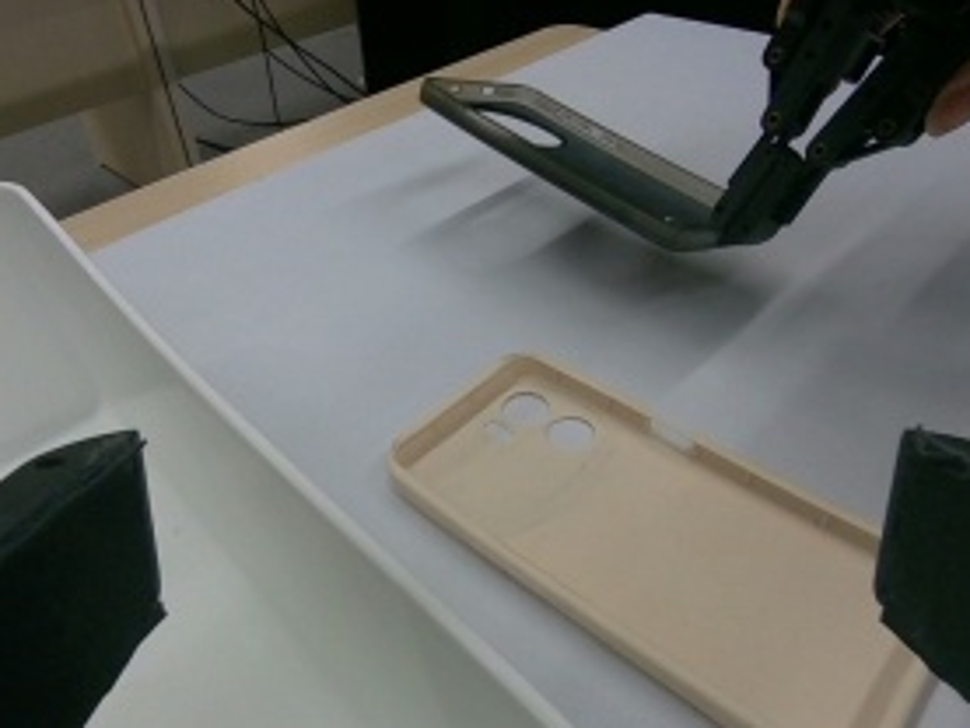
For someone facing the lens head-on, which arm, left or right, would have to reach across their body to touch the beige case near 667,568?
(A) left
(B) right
B

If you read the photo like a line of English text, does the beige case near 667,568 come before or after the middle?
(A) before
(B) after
B

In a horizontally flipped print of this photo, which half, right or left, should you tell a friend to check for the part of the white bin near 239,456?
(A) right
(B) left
A

